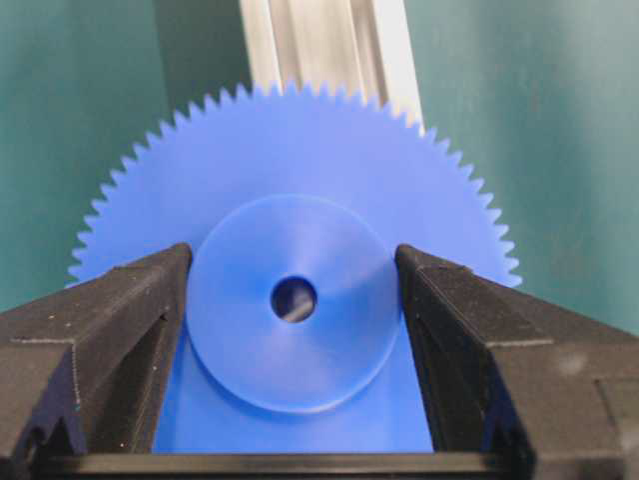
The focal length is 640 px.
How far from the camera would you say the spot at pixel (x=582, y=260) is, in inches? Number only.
10.0
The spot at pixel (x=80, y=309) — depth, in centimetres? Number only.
11.3
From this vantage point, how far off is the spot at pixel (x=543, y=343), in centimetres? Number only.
9.7
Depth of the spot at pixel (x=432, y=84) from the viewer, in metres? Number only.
0.270
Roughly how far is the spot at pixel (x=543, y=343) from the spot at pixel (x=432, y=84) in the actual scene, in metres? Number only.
0.192
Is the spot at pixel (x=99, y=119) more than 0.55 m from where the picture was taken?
no
